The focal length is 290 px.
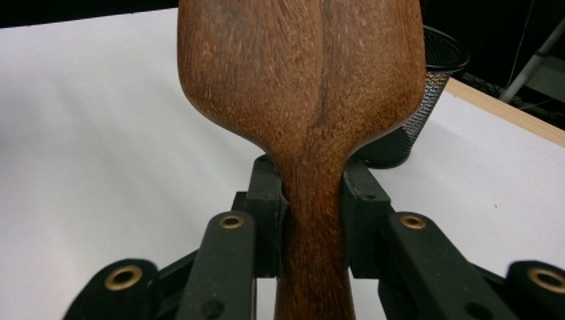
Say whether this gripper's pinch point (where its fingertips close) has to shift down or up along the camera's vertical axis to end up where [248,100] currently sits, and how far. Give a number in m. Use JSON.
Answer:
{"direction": "up", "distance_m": 0.024}

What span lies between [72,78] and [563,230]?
0.461 metres

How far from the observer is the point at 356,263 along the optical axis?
0.076 m

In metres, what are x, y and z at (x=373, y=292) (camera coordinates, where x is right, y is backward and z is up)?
(0.055, -0.174, -0.080)

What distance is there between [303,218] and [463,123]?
31.2cm

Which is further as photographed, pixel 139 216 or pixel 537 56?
pixel 537 56

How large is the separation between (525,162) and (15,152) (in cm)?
44.5

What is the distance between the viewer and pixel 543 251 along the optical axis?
20.8 centimetres

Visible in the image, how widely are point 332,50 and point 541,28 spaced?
1835 millimetres

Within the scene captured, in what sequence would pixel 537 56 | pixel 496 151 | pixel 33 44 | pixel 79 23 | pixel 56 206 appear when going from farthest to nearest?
1. pixel 537 56
2. pixel 79 23
3. pixel 33 44
4. pixel 496 151
5. pixel 56 206

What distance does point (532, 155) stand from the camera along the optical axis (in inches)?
11.43

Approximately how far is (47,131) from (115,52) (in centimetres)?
14.6

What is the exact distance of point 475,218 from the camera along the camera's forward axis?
0.223m

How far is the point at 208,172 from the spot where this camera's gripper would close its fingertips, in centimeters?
13.3

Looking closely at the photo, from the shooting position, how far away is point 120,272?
56 mm

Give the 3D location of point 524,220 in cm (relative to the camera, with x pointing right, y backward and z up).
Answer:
(19.2, -22.8, -4.8)

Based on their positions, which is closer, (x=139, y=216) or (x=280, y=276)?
(x=280, y=276)

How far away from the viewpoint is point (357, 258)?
7.6cm

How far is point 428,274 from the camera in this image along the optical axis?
0.052m

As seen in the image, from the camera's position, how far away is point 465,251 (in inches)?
7.92

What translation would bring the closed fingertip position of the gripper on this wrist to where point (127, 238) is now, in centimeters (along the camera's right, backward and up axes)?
(-10.6, -6.9, -4.3)

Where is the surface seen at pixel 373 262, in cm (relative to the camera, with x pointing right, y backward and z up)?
(2.4, -7.6, -2.7)

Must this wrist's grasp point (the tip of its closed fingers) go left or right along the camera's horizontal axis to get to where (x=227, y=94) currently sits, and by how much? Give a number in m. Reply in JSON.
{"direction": "left", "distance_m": 0.025}

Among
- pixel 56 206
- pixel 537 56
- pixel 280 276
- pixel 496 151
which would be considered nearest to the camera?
pixel 280 276

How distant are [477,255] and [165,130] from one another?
26.3 centimetres

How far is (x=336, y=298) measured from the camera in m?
0.077

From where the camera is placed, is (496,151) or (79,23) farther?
(79,23)
